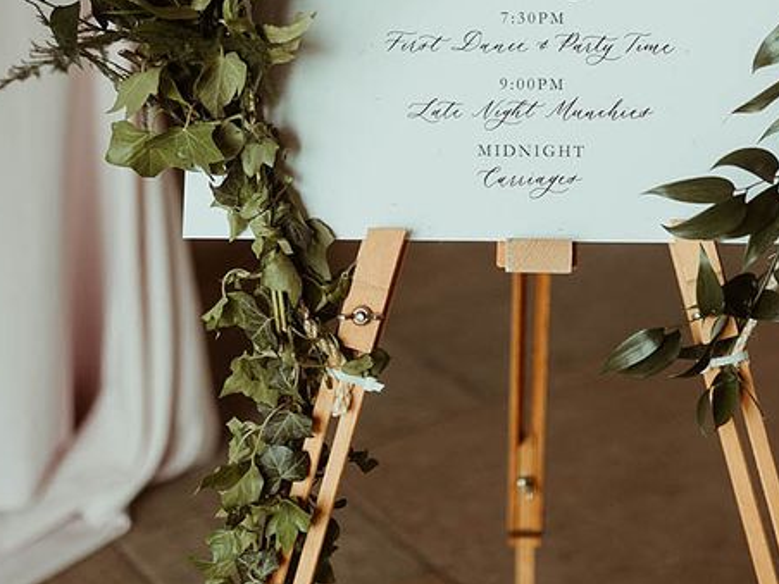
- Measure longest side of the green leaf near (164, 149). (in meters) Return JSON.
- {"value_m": 0.067}
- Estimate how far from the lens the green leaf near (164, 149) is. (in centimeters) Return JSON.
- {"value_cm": 139.1}
